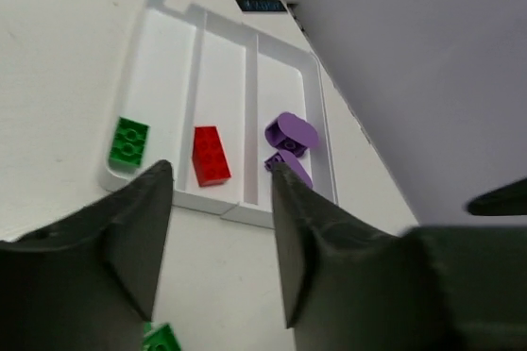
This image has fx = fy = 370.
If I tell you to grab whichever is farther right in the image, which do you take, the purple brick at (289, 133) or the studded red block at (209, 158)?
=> The purple brick.
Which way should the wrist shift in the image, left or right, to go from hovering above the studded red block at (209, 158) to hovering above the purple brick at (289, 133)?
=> Right.
